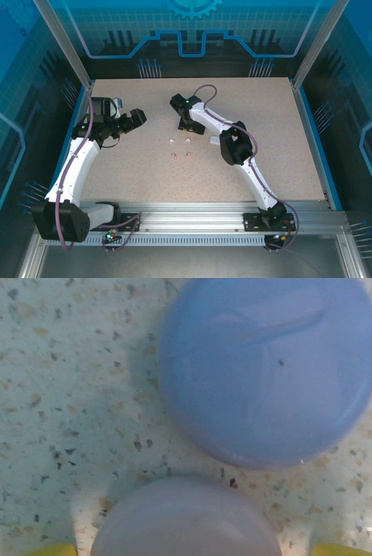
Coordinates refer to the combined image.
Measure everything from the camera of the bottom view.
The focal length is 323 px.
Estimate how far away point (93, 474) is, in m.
0.089
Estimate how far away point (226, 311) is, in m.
0.063
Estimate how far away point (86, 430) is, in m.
0.086
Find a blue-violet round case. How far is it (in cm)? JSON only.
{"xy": [269, 351], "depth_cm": 6.4}
